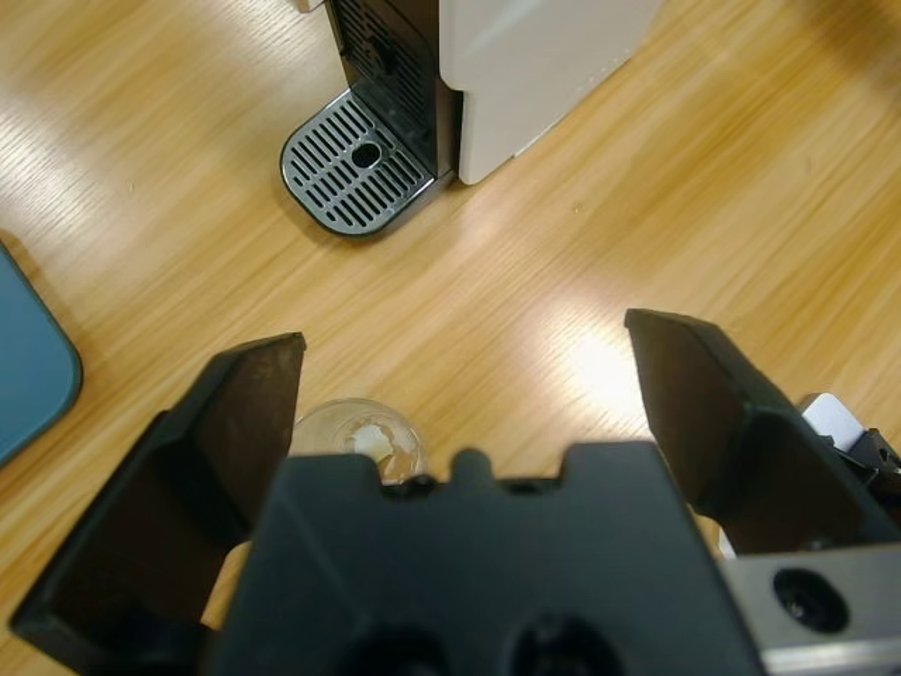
**Question:** How wide must the gripper open to fit around the drip tray seen at (x=348, y=169)?
**Answer:** 0.083 m.

**Question:** Compute the depth of the drip tray seen at (x=348, y=169) in camera coordinates.
**Answer:** 0.268 m.

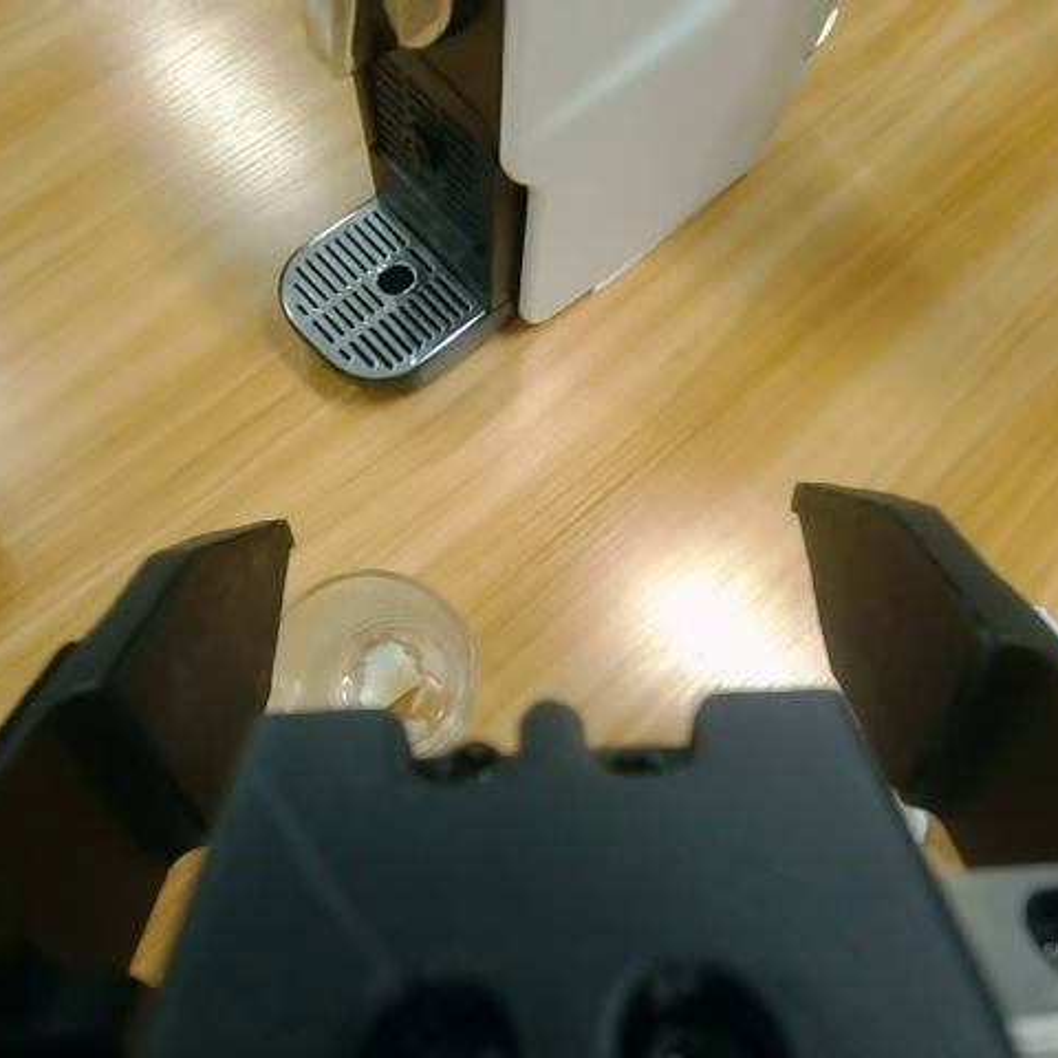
**Question:** Compute the depth of the white coffee machine seen at (x=549, y=133) in camera coordinates.
**Answer:** 0.222 m.

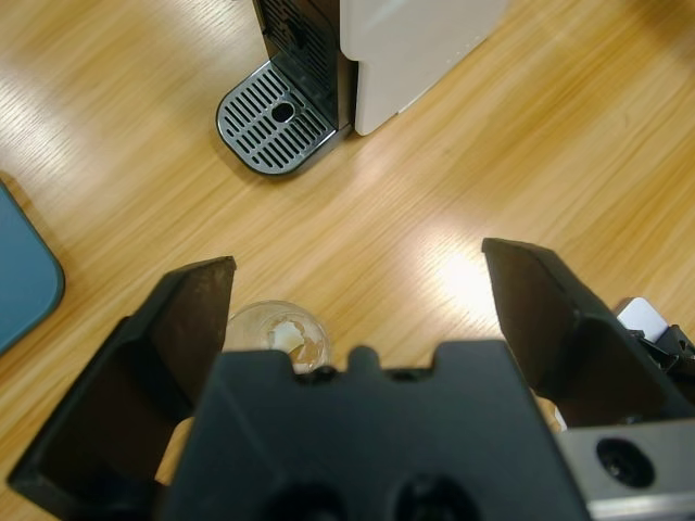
**Question:** Compute the depth of the drip tray seen at (x=268, y=124) in camera coordinates.
**Answer:** 0.264 m.

